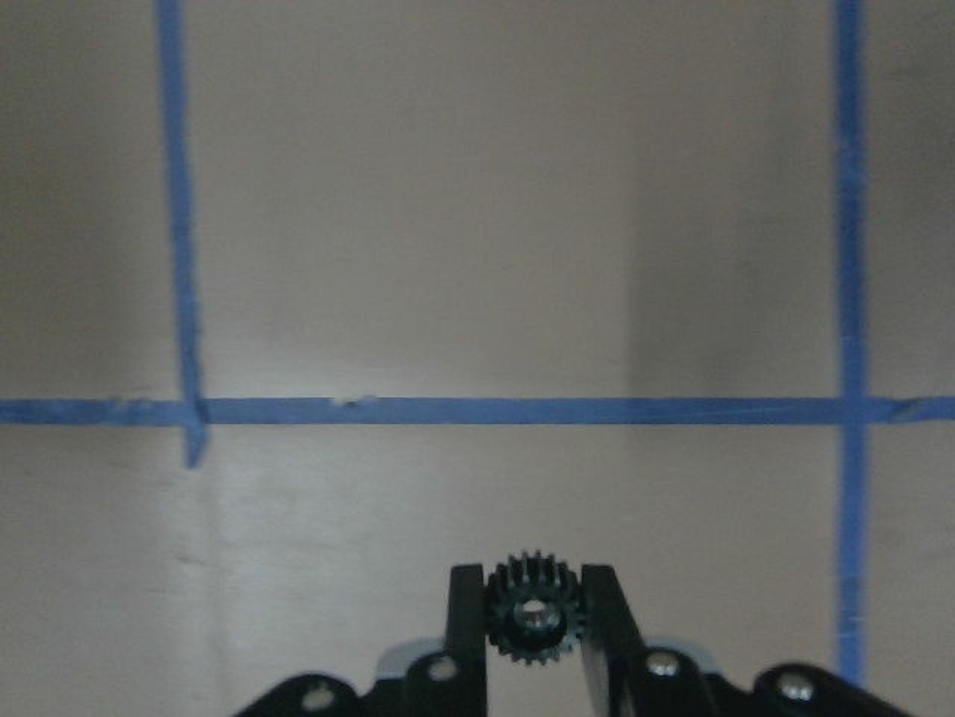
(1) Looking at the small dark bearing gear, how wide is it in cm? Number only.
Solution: 1.8
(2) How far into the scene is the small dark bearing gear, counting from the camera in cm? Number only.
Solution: 14.2
